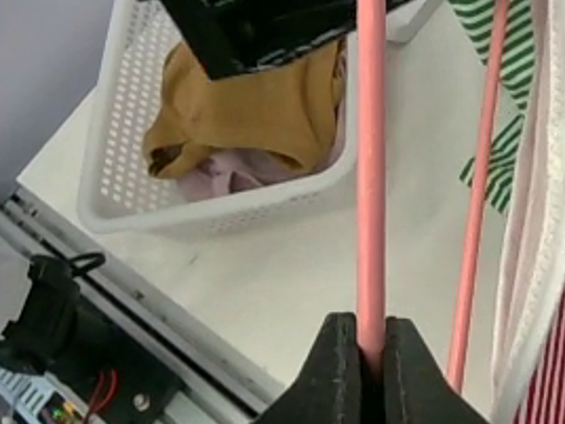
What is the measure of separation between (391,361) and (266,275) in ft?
2.100

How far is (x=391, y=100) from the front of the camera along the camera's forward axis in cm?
78.5

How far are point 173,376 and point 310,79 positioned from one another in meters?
0.286

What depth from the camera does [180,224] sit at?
0.697 meters

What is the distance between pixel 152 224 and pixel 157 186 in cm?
12.1

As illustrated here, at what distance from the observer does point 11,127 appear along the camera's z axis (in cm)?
99.4

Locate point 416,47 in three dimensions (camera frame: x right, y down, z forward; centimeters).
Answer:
(13.2, -16.1, 80.1)

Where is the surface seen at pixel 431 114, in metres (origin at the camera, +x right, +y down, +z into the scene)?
(0.138, -0.090, 0.755)

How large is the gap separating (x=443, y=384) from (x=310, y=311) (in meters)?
0.615

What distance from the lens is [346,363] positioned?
0.112 meters

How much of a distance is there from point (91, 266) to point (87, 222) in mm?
110

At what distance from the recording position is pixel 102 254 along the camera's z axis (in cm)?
83.7

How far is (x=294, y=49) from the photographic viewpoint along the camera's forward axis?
0.216 m

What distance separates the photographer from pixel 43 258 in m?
0.696

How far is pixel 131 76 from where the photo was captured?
83.5 cm

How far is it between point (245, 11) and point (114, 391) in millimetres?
602

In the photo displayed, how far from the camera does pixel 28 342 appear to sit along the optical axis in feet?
2.202

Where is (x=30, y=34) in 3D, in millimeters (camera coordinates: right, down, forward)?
(-277, -197, 957)
